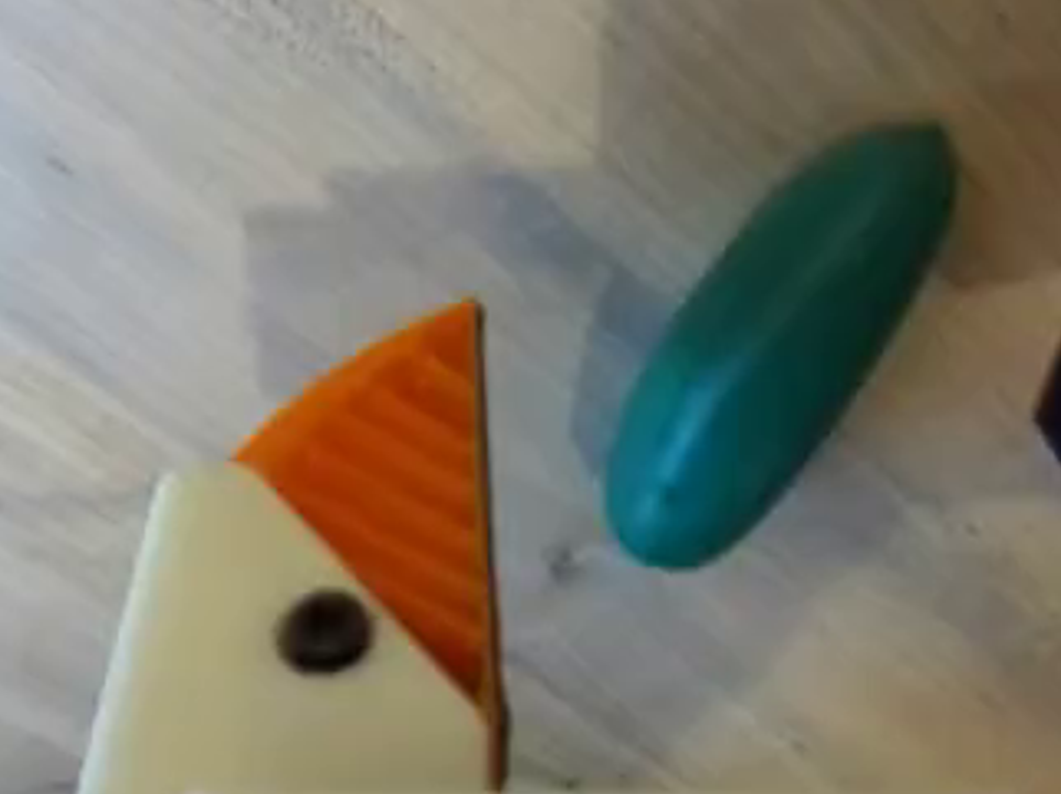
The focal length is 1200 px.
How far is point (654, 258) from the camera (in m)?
0.22
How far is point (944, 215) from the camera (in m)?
0.20
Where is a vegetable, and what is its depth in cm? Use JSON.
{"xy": [782, 344], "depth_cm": 19.5}
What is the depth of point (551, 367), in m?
0.23
